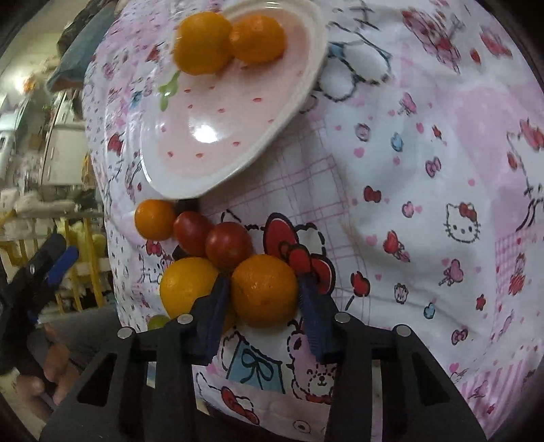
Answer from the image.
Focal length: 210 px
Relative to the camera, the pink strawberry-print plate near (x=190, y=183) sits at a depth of 14 cm.
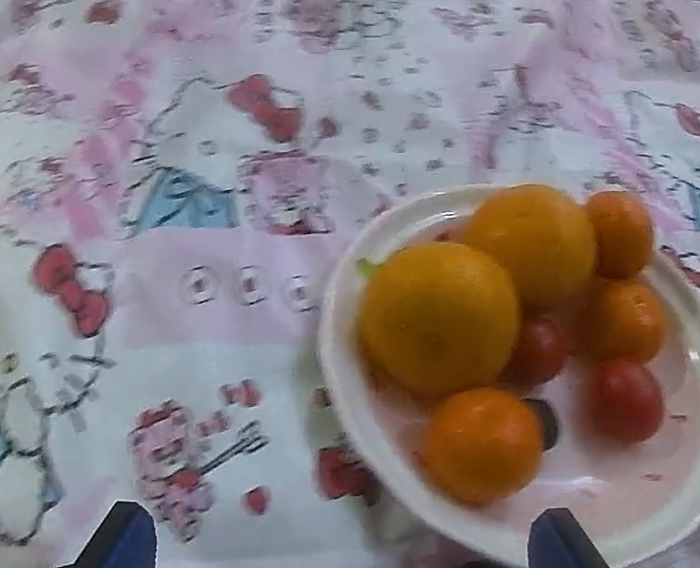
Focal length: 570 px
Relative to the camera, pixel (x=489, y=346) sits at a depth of 21 cm.
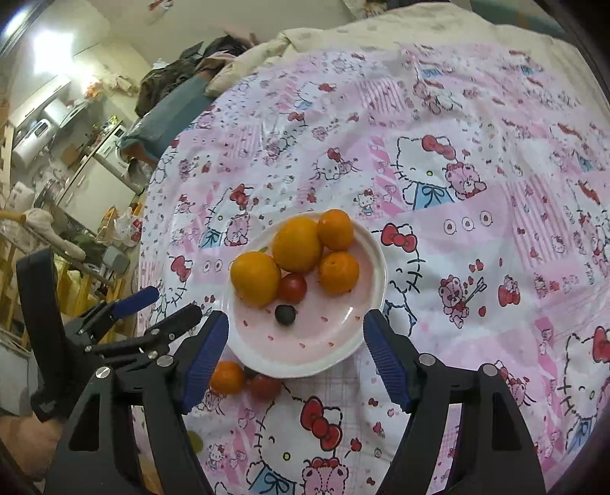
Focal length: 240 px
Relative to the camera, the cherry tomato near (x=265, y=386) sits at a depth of 21 cm.
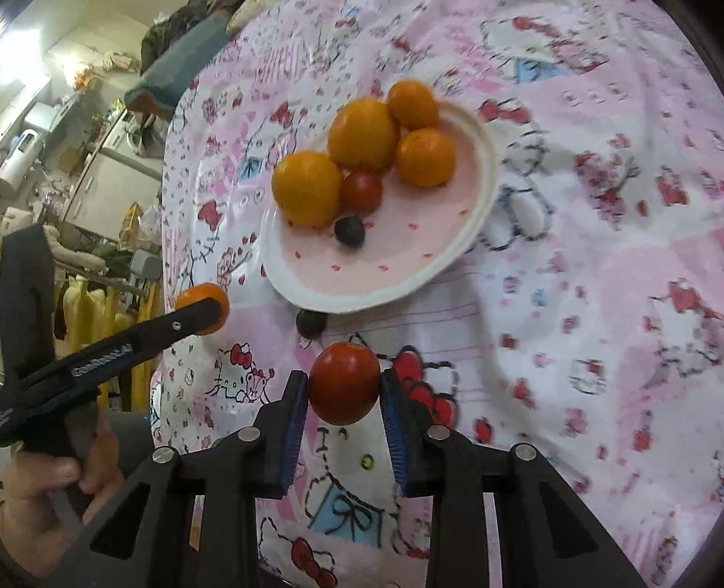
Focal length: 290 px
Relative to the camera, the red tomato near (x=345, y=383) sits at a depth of 11 cm.
